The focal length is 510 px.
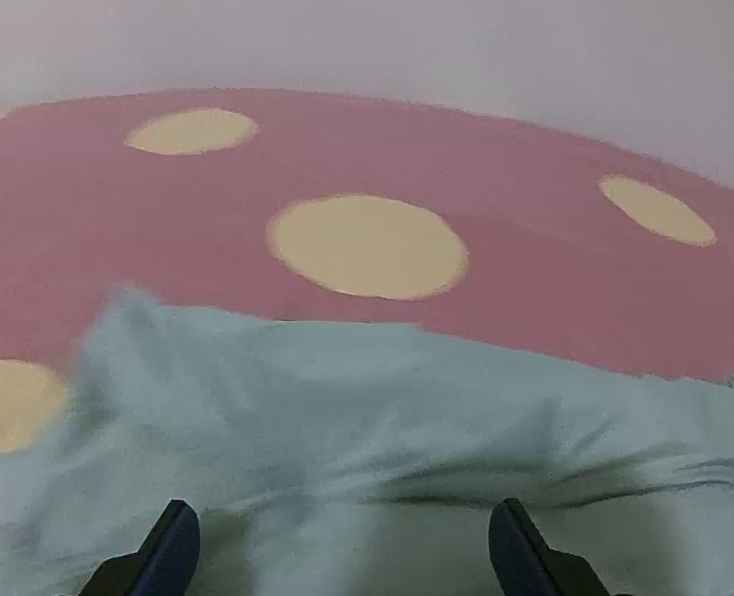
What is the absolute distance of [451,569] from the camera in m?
0.130

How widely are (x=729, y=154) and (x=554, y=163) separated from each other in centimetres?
30.3

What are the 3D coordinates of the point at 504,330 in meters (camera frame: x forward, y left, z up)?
(0.254, -0.070, -0.015)

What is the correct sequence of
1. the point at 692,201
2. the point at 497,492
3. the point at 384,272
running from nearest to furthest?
the point at 497,492
the point at 384,272
the point at 692,201

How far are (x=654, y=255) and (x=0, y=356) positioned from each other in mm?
424

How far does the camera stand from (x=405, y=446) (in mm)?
152

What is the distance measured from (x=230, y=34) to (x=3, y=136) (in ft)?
0.938

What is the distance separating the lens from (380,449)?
153mm

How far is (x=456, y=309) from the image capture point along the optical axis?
0.262 m

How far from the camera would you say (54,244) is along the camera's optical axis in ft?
0.925

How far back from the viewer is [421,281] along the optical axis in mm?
277

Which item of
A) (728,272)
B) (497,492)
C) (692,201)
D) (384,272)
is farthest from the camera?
(692,201)

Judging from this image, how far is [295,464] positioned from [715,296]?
12.97 inches

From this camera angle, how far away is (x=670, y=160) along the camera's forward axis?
53.4cm

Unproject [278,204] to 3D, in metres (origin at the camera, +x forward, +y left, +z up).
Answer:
(0.330, 0.057, 0.062)

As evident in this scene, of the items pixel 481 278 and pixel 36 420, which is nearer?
pixel 36 420

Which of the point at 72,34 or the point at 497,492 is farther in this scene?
the point at 72,34

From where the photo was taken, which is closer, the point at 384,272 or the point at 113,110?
the point at 384,272

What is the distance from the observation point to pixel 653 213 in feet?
1.308

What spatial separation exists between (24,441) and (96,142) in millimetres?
341

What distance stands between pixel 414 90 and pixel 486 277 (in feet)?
1.132

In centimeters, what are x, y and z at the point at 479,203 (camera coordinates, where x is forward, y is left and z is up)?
(35.8, -8.1, 6.9)

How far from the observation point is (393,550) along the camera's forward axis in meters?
0.134
